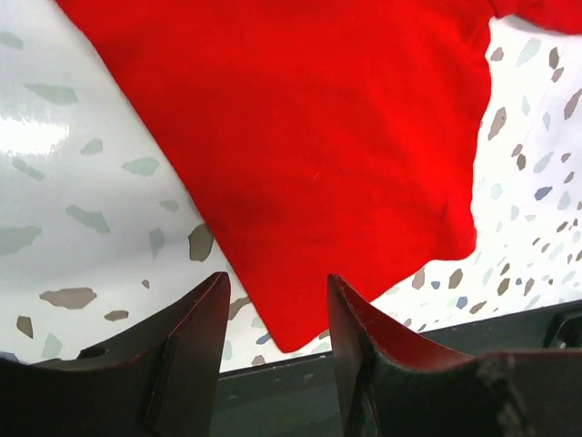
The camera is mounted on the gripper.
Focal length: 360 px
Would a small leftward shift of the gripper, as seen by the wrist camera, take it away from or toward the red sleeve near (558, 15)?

away from

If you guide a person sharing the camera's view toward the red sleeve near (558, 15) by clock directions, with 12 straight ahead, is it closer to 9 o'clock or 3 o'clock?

3 o'clock

